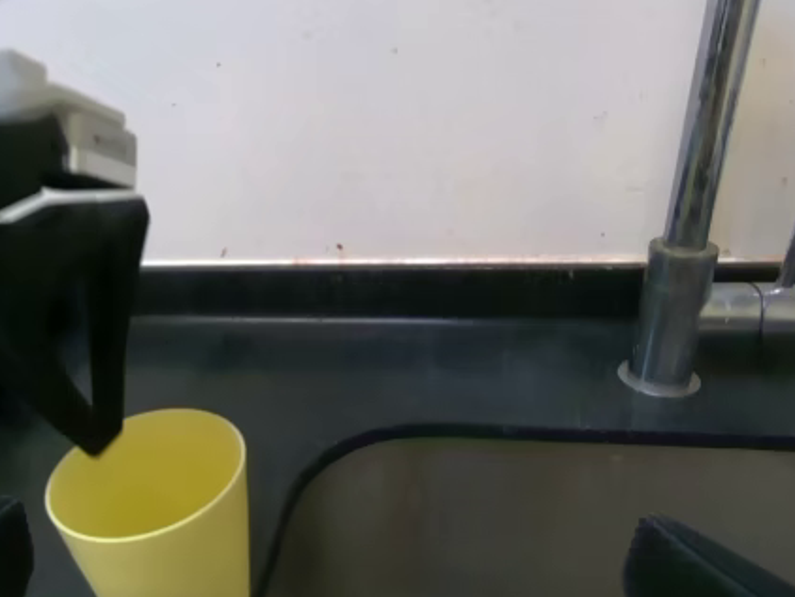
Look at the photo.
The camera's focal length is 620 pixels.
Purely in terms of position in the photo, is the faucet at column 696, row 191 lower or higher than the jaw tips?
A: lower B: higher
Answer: B
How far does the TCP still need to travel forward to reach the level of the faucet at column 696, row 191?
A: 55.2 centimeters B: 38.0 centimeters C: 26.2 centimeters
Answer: C
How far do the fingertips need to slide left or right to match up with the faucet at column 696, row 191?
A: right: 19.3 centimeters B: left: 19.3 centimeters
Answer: A
